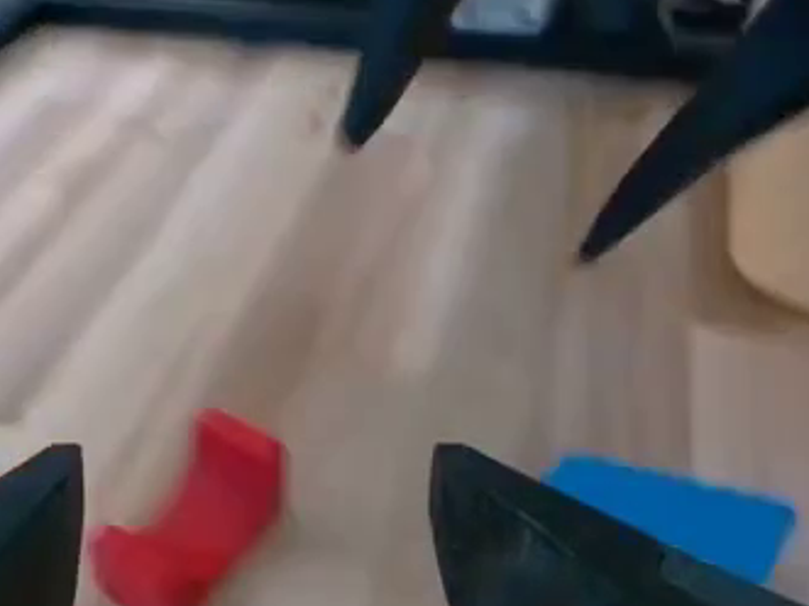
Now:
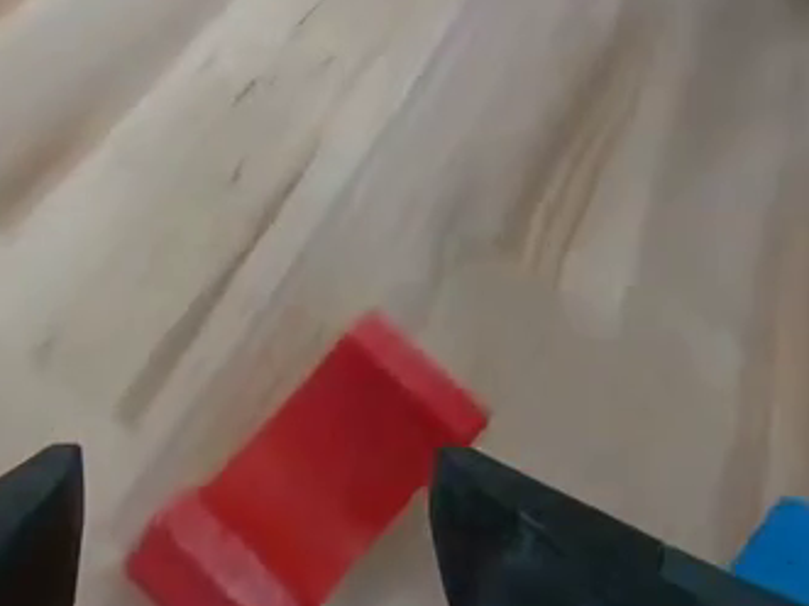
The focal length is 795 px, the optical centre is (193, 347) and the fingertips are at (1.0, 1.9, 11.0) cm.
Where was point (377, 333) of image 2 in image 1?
[222, 420]
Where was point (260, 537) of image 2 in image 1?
[176, 551]
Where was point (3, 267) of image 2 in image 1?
[17, 441]
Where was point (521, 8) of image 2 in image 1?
[353, 187]
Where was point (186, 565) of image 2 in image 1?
[133, 575]
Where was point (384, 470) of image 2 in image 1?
[237, 495]
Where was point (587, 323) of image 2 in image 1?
[408, 377]
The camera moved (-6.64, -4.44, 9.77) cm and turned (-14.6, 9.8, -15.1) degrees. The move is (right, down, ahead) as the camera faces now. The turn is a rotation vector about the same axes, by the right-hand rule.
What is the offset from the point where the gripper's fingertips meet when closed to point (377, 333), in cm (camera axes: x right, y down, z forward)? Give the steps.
Match in image 1: (222, 420)
Lens distortion: small
Corrected for the turn = (222, 420) rotated by (14.6, -9.8, 15.1) degrees = (92, 205)
Shift in x = 92 - 377 = -285 px
Pixels from centre = 92 - 193 = -101 px
Depth = (focal length × move right - pixels from centre × move ahead) / shift = (795 × (-6.64) - (-101) × 9.77) / (-285) = (-5278.8 - (-986.77)) / (-285) = -4292.03 / (-285) = 15.1 cm
Right of the camera = (x - centre x) × depth / focal length = (377 - 193) × 15.1 / 795 = 3.5 cm
Down from the camera = (y - centre y) × depth / focal length = (333 - 347) × 15.1 / 795 = -0.3 cm
From the fingertips = (right, down, depth) - fingertips = (3.5, -0.3, 15.1) - (1.0, 1.9, 11.0) = (2.5, -2.2, 4.1) cm
Would the fingertips close on that exact spot? no
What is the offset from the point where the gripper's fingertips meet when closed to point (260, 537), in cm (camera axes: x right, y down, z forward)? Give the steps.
Match in image 1: (176, 551)
Lens distortion: small
Corrected for the turn = (176, 551) rotated by (14.6, -9.8, 15.1) degrees = (15, 319)
Shift in x = 15 - 260 = -245 px
Pixels from centre = 15 - 193 = -178 px
Depth = (focal length × move right - pixels from centre × move ahead) / shift = (795 × (-6.64) - (-178) × 9.77) / (-245) = (-5278.8 - (-1739.06)) / (-245) = -3539.74 / (-245) = 14.4 cm
Right of the camera = (x - centre x) × depth / focal length = (260 - 193) × 14.4 / 795 = 1.2 cm
Down from the camera = (y - centre y) × depth / focal length = (537 - 347) × 14.4 / 795 = 3.4 cm
From the fingertips = (right, down, depth) - fingertips = (1.2, 3.4, 14.4) - (1.0, 1.9, 11.0) = (0.2, 1.5, 3.4) cm
Would the fingertips close on that exact spot? no
